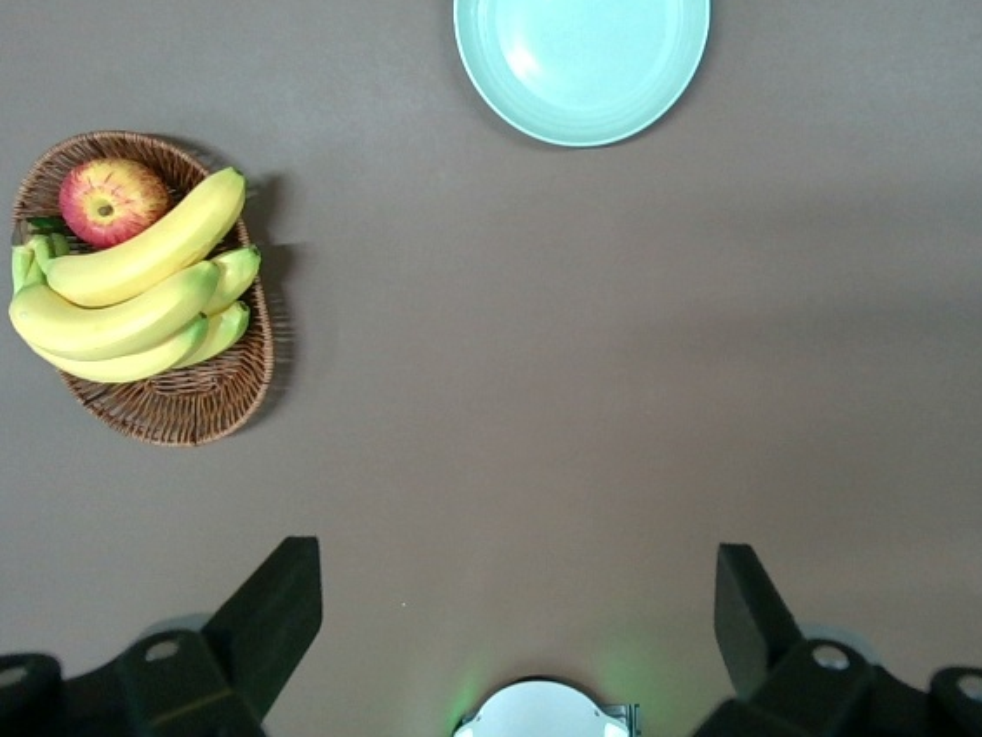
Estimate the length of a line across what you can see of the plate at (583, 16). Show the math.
Real size: about 19.8 cm
Opposite edges: (454, 25), (709, 25)
Apparent size = 709 - 454 = 255 px
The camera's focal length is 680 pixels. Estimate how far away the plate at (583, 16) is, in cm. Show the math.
Depth = focal length * real size / apparent size = 680 * 19.8 / 255 = 52.8 cm
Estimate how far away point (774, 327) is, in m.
0.607
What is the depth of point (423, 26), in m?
0.544
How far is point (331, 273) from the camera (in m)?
0.600
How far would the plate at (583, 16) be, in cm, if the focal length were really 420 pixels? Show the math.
Depth = focal length * real size / apparent size = 420 * 19.8 / 255 = 32.6 cm
